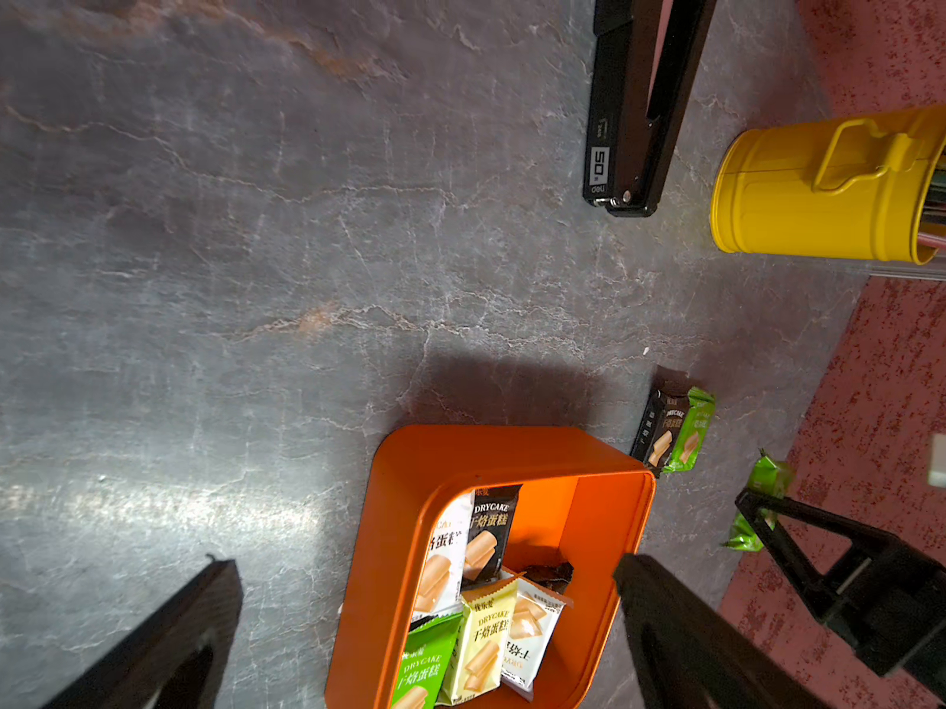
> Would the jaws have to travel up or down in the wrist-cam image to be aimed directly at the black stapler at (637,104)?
up
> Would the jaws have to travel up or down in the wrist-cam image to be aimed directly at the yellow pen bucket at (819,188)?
up
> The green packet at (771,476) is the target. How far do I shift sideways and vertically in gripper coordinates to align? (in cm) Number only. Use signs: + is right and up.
[+25.9, -12.7]
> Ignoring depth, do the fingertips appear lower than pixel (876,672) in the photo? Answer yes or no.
No
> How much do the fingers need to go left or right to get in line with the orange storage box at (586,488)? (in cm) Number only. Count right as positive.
+12.3
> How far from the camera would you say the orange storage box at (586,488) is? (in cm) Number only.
31.5
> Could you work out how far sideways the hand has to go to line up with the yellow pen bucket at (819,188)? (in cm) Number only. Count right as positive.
+25.1
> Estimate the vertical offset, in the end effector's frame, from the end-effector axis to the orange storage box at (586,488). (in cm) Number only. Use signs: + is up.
-14.4
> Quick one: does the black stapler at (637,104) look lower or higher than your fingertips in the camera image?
Higher
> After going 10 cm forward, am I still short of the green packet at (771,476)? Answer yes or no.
Yes
